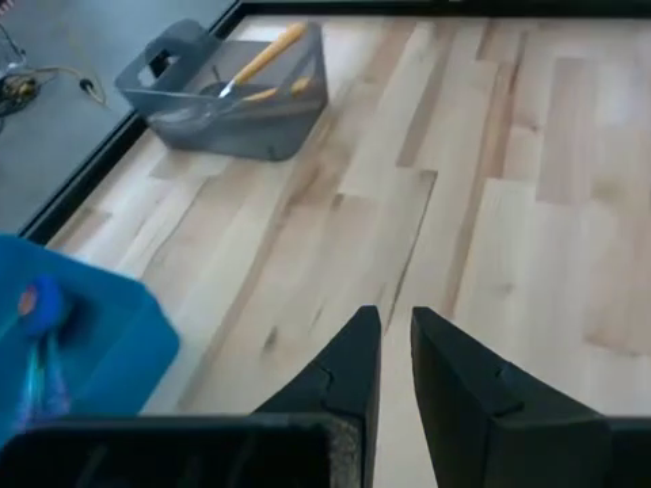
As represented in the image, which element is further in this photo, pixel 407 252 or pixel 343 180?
pixel 343 180

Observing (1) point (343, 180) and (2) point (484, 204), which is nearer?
(2) point (484, 204)

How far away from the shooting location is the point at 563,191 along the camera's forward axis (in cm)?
36.5

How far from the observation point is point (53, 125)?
230.6cm

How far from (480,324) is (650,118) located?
10.94 inches

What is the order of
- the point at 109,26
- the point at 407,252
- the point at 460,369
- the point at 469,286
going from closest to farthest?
1. the point at 460,369
2. the point at 469,286
3. the point at 407,252
4. the point at 109,26

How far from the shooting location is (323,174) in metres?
0.438

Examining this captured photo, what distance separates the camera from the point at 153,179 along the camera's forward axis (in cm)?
48.7

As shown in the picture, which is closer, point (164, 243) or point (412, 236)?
point (412, 236)

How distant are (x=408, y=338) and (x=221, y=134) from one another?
29.0 cm

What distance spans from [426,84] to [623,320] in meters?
0.322

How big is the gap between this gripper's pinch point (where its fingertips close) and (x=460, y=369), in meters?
0.038

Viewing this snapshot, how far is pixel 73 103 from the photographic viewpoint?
2400mm

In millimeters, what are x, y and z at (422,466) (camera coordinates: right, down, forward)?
(60, 138, 265)

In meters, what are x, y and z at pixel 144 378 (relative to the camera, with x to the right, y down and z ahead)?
(-0.129, 0.096, 0.321)

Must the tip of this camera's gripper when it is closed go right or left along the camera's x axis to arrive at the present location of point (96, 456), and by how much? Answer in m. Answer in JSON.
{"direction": "left", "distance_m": 0.036}

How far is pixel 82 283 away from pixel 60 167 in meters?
2.006

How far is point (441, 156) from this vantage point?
0.419 m

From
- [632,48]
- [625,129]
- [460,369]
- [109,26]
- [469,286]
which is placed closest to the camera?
[460,369]

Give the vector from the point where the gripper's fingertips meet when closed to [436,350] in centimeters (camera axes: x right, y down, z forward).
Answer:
(0.3, 0.0, -2.8)

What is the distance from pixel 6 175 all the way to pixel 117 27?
1.295 metres

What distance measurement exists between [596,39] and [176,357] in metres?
0.549

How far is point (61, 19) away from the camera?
3099mm

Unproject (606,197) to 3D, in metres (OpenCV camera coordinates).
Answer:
(0.237, -0.040, 0.353)

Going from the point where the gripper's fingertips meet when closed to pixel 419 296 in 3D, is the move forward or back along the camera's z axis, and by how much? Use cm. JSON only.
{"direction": "forward", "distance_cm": 22.7}

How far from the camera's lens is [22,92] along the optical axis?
2522 mm

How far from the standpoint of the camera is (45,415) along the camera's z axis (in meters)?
0.269
